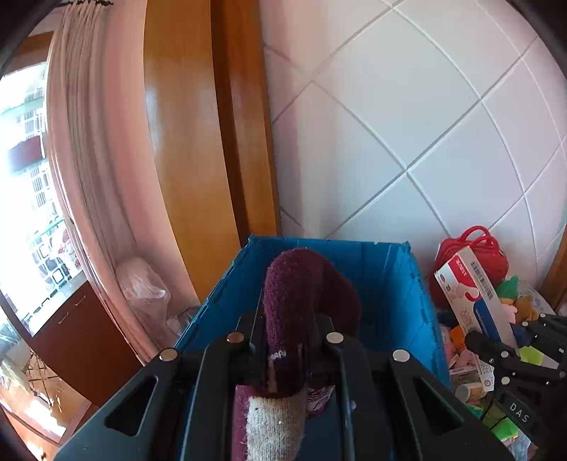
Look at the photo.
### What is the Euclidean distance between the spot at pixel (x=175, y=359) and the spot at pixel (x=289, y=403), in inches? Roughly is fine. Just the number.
2

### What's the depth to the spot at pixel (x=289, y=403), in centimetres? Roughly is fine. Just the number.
7

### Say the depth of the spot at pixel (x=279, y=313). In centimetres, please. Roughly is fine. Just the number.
8

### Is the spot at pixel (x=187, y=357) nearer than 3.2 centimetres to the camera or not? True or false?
false

